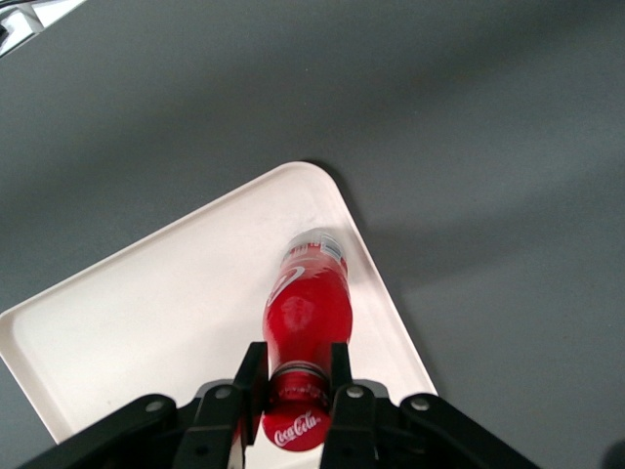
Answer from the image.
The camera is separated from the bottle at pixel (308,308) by 0.180 m.
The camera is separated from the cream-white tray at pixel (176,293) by 0.337 m.
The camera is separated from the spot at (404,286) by 0.316 m.
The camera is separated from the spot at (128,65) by 0.305 m.
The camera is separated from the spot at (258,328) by 0.335 m.
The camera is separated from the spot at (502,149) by 0.288 m.
